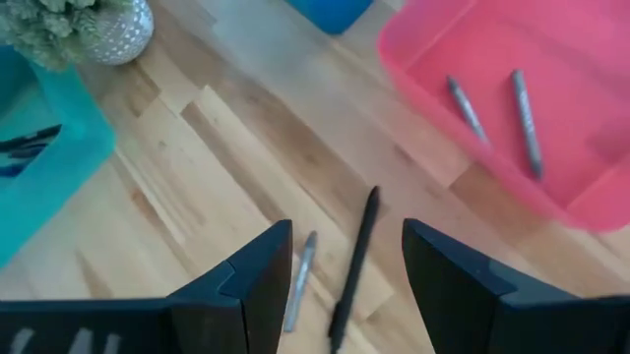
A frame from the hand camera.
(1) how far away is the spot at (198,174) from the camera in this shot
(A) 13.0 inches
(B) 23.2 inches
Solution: A
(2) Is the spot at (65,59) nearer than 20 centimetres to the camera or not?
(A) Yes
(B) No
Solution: B
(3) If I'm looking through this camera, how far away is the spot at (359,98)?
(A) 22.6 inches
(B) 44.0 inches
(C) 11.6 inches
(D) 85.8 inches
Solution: C
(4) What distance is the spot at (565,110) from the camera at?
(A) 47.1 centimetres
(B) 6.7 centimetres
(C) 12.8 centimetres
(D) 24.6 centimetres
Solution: D
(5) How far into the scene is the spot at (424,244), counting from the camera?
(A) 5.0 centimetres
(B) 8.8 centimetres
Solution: B
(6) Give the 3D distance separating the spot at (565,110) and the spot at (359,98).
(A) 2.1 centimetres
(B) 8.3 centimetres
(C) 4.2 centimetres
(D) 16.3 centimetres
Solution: D
